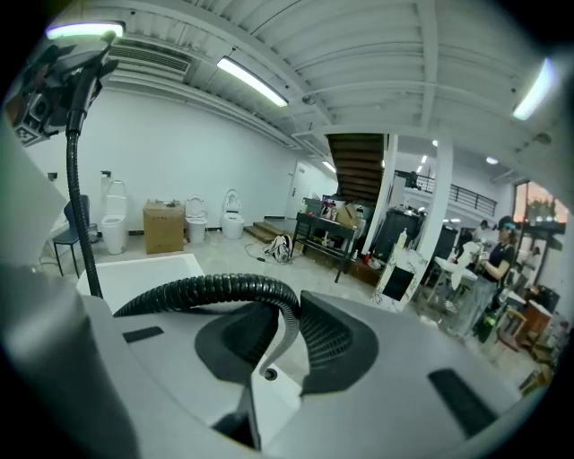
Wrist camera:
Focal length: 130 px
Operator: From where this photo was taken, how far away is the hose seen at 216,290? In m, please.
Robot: 0.08
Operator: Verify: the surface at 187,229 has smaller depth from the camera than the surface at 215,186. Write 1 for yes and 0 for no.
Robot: 1
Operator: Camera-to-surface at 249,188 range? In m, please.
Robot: 3.16
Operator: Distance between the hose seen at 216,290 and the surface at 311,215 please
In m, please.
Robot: 2.14
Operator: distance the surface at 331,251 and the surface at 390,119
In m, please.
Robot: 2.50
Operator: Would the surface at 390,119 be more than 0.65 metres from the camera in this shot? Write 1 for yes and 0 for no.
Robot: 1
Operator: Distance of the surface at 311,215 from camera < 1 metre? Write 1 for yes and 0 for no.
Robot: 0
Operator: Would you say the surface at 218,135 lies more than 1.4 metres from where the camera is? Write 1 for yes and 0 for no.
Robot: 1
